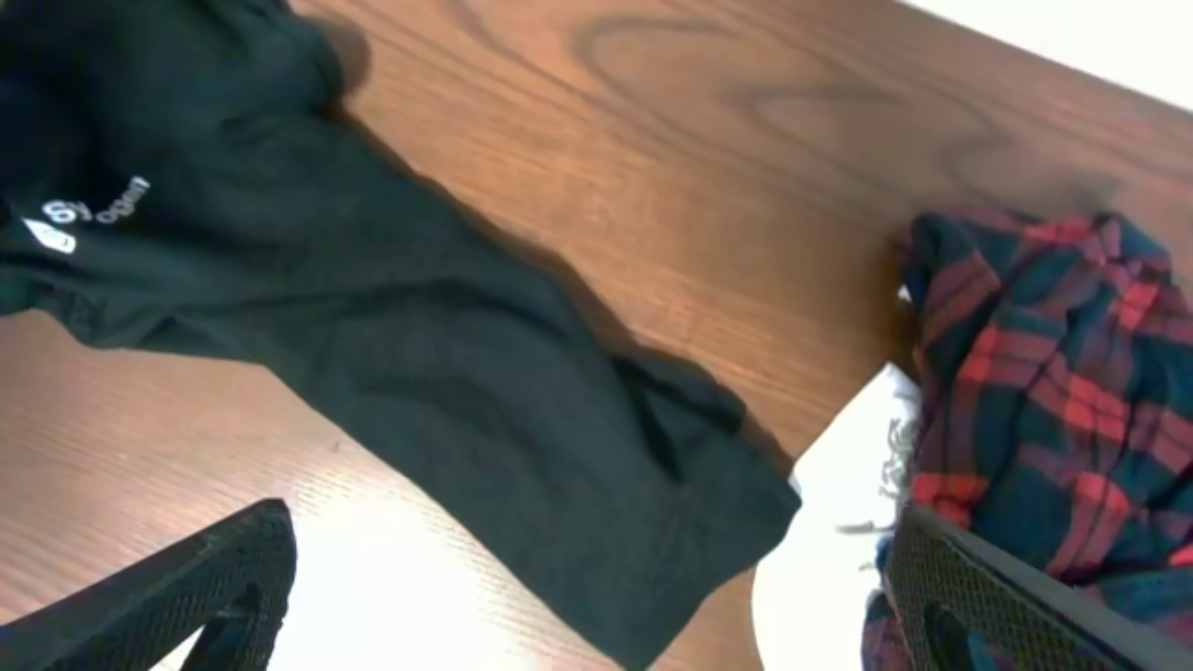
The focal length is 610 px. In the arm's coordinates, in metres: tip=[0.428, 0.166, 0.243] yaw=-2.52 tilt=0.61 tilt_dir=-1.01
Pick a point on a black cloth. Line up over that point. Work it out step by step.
Black cloth: at (263, 250)
Going straight down, the gripper lands at: (573, 475)
Error right in the image ≈ -0.168 m
Error up in the image ≈ 0.116 m
Image right, in the arm's axes = (cos(yaw), sin(yaw)) = (cos(-2.52), sin(-2.52)) = (-0.813, -0.582)
Image up, in the arm's axes = (-sin(yaw), cos(yaw)) = (0.582, -0.813)
Move = error right × image right + error up × image up = -0.168 × (-0.813, -0.582) + 0.116 × (0.582, -0.813) = (0.204, 0.003) m
Target = tip + move = (0.428, 0.166) + (0.204, 0.003) = (0.632, 0.169) m
Length of the move = √(0.204² + 0.003²) = 0.204 m
Already lined up (within 0.02 m)? 0.204 ≥ 0.02, so no
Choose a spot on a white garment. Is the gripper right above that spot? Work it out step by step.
White garment: at (817, 584)
Going straight down, the gripper lands at: (573, 475)
Error right in the image ≈ 0.131 m
Error up in the image ≈ -0.057 m
Image right, in the arm's axes = (cos(yaw), sin(yaw)) = (cos(-2.52), sin(-2.52)) = (-0.813, -0.582)
Image up, in the arm's axes = (-sin(yaw), cos(yaw)) = (0.582, -0.813)
Move = error right × image right + error up × image up = 0.131 × (-0.813, -0.582) + (-0.057) × (0.582, -0.813) = (-0.140, -0.030) m
Target = tip + move = (0.428, 0.166) + (-0.140, -0.030) = (0.288, 0.136) m
Length of the move = √((-0.140)² + (-0.030)²) = 0.143 m
Lined up (within 0.02 m)? 0.143 ≥ 0.02, so no
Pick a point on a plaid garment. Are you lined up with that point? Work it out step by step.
Plaid garment: at (1054, 351)
Going straight down, the gripper lands at: (573, 475)
Error right in the image ≈ 0.240 m
Error up in the image ≈ 0.064 m
Image right, in the arm's axes = (cos(yaw), sin(yaw)) = (cos(-2.52), sin(-2.52)) = (-0.813, -0.582)
Image up, in the arm's axes = (-sin(yaw), cos(yaw)) = (0.582, -0.813)
Move = error right × image right + error up × image up = 0.240 × (-0.813, -0.582) + 0.064 × (0.582, -0.813) = (-0.158, -0.192) m
Target = tip + move = (0.428, 0.166) + (-0.158, -0.192) = (0.270, -0.026) m
Length of the move = √((-0.158)² + (-0.192)²) = 0.249 m
Lined up (within 0.02 m)? 0.249 ≥ 0.02, so no
